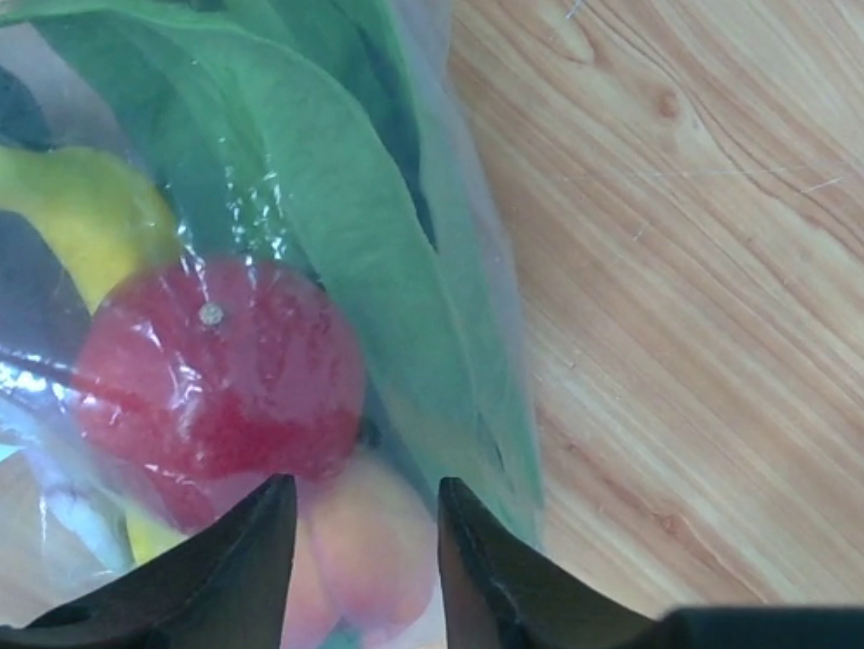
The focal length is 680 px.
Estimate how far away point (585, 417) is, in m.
0.26
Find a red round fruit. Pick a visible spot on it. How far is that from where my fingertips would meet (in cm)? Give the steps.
Where the fingertips would meet: at (364, 494), depth: about 14.9 cm
Red round fruit: at (219, 373), depth: about 15.6 cm
Forward = object depth - fingertip depth = 15.6 - 14.9 = 0.7 cm
Right of the fingertips: about -3.4 cm
Down from the fingertips: about -2.7 cm
Distance = sqrt(forward^2 + right^2 + down^2) = sqrt(0.7^2 + (-3.4)^2 + (-2.7)^2) = 4.4 cm
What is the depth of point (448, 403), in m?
0.20
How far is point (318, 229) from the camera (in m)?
0.18
